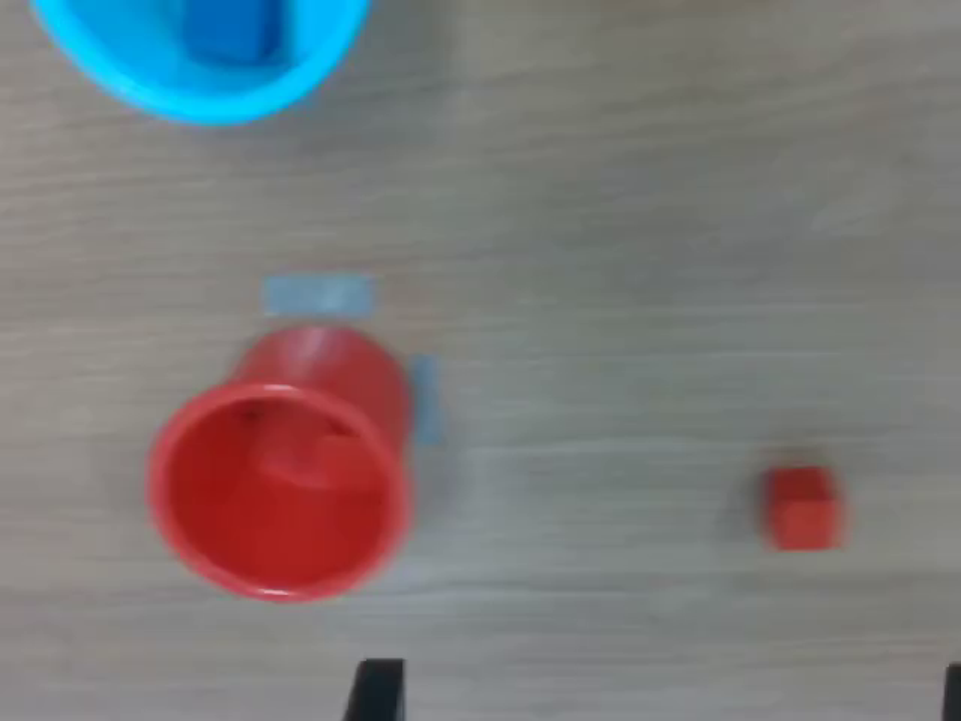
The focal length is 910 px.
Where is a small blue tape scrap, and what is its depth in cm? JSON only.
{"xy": [338, 296], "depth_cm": 37.6}
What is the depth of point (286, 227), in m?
0.364
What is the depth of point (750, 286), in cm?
36.4
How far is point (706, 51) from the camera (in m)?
0.325
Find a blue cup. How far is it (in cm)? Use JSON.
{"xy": [128, 44], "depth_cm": 28.3}
